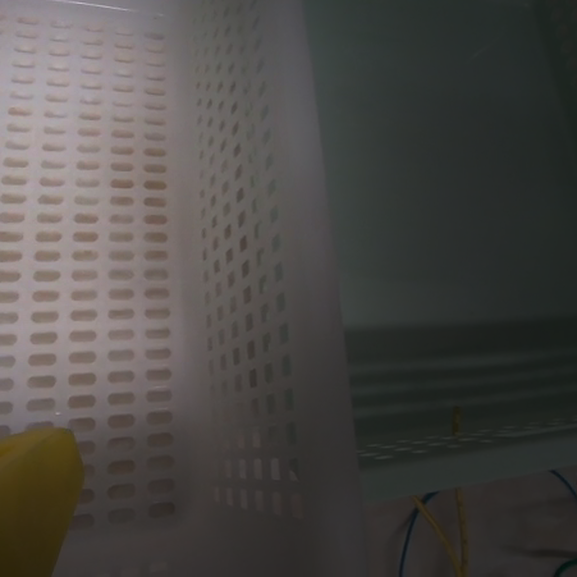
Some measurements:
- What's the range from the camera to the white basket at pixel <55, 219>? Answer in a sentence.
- The white basket at pixel <55, 219> appears at a camera distance of 23.6 centimetres.
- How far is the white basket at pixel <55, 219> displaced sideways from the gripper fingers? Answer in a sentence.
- The left-right offset of the white basket at pixel <55, 219> with respect to the end effector is 13.0 centimetres left.
